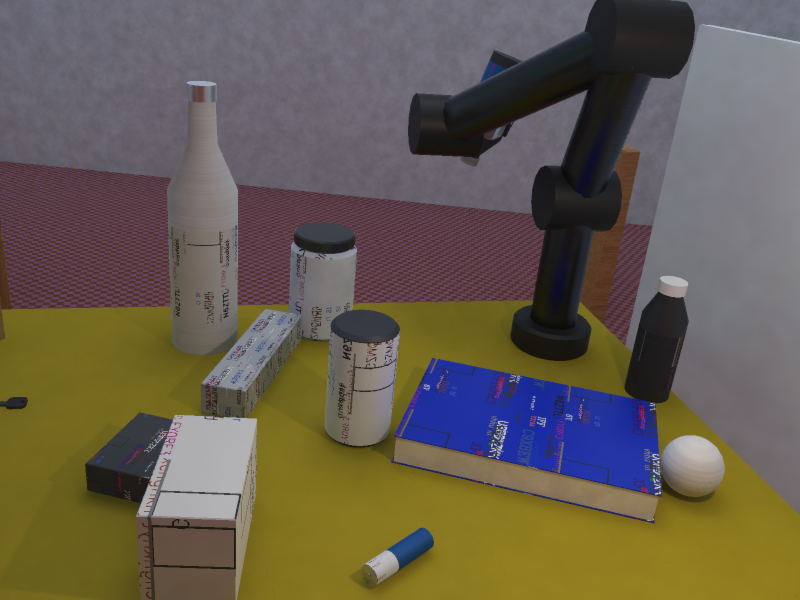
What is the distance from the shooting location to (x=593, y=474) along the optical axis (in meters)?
0.714

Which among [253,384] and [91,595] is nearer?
[91,595]

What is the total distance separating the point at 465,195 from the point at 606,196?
3266mm

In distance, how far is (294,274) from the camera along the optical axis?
943 mm

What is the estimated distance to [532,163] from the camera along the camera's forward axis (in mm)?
4058

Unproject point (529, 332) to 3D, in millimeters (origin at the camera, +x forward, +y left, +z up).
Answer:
(973, -160, -40)

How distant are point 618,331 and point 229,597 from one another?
2525 millimetres

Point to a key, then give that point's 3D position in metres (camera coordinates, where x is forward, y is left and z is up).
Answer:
(15,403), at (0.784, 0.381, -0.103)

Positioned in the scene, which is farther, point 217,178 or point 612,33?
point 217,178

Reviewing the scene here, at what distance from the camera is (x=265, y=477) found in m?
0.717

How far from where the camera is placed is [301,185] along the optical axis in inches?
163.84

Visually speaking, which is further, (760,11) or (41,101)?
(41,101)

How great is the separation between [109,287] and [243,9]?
1.683m

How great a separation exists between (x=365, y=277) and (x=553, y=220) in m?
2.286

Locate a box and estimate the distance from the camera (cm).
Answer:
(251, 365), 83.0 cm

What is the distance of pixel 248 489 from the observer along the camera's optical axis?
2.038 ft

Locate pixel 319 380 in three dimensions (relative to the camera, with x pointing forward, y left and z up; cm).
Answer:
(88.3, 9.0, -9.0)

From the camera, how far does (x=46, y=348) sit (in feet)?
2.932

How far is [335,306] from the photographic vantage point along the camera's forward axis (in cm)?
94.8
